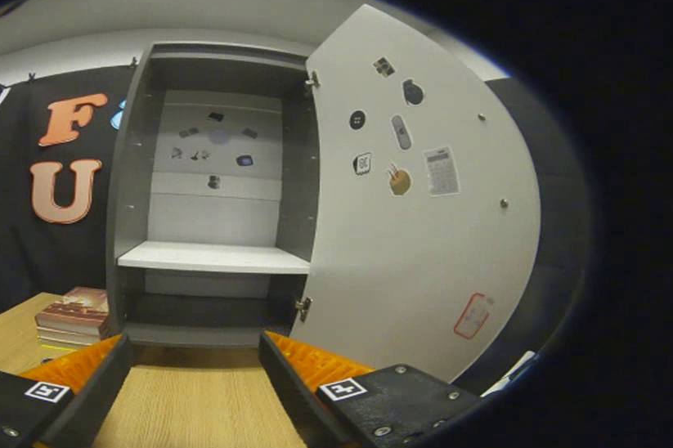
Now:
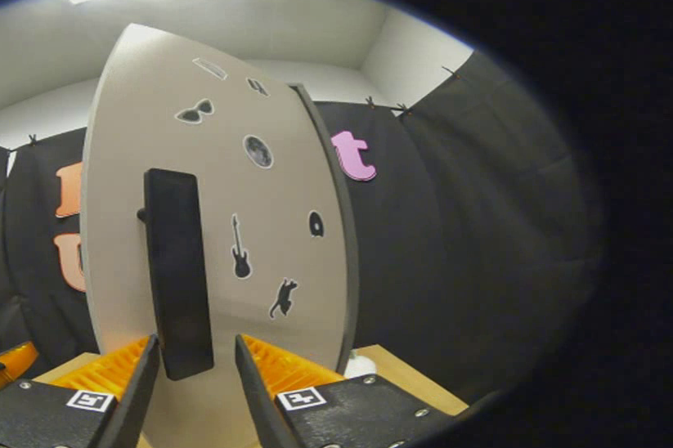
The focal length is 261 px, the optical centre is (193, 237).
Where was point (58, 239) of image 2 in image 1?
[35, 167]
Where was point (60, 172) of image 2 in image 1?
[52, 106]
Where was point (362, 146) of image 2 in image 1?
hidden
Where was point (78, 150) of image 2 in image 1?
[76, 88]
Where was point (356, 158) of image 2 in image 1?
hidden
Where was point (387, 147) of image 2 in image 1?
hidden
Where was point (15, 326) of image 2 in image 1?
out of view
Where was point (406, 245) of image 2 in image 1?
hidden
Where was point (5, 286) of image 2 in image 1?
out of view
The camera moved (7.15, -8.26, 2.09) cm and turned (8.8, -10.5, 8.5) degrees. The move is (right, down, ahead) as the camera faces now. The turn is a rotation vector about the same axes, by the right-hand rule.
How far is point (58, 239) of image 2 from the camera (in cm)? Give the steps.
Match in image 1: (35, 167)
Lens distortion: too large to triangulate
Depth: about 95.3 cm
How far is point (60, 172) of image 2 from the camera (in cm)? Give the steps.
Match in image 1: (52, 106)
Lens distortion: too large to triangulate
Depth: about 97.4 cm
